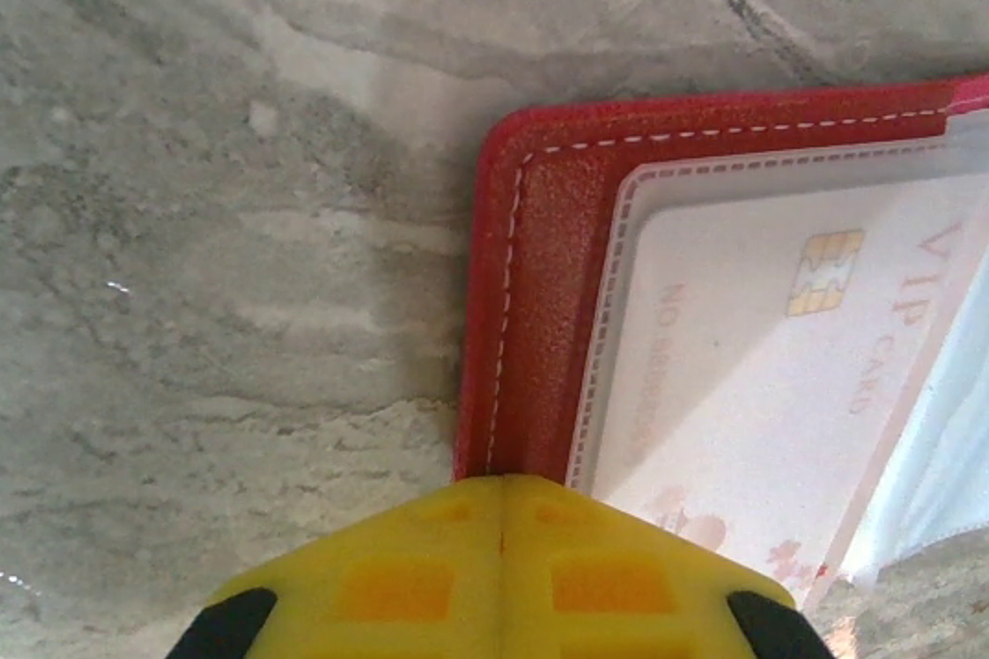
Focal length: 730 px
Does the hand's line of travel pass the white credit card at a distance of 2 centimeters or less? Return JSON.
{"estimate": false}
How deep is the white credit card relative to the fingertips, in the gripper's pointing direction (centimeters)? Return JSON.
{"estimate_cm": 0.9}
